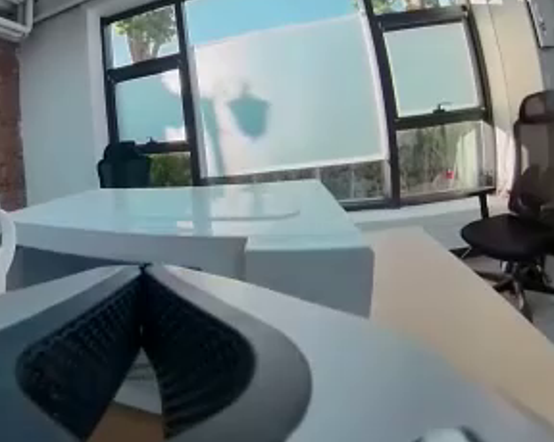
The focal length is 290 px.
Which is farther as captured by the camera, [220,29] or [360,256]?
[220,29]

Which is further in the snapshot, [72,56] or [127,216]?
[72,56]

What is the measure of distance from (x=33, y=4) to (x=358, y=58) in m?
3.417

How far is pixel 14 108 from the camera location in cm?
212.3

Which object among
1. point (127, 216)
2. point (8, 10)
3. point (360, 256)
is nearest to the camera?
point (360, 256)

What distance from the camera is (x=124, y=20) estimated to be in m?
2.207

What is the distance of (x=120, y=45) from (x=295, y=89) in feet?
6.084

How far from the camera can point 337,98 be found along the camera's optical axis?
2409mm

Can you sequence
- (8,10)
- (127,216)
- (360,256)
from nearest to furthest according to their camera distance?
(360,256)
(127,216)
(8,10)

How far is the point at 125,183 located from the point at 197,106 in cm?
96.5

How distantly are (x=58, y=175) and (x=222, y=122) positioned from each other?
181.8 cm

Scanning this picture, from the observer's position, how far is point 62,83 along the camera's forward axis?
2135 millimetres

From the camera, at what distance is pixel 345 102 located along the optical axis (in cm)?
241.4

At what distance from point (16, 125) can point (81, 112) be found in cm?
96.7

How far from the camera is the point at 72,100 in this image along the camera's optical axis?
218.7 cm

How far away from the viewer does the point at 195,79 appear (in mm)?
2383

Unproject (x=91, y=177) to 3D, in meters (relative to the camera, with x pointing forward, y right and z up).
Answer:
(2.406, -1.745, 0.342)

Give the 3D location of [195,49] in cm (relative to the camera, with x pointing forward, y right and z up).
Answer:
(230.2, -65.6, 156.1)

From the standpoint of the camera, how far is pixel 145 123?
252.5 centimetres

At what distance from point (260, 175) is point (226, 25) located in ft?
4.603

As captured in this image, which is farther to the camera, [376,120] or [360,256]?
[376,120]

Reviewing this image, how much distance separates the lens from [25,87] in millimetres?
2132

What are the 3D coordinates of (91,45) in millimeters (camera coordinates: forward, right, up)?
(2065, -1715, 1687)
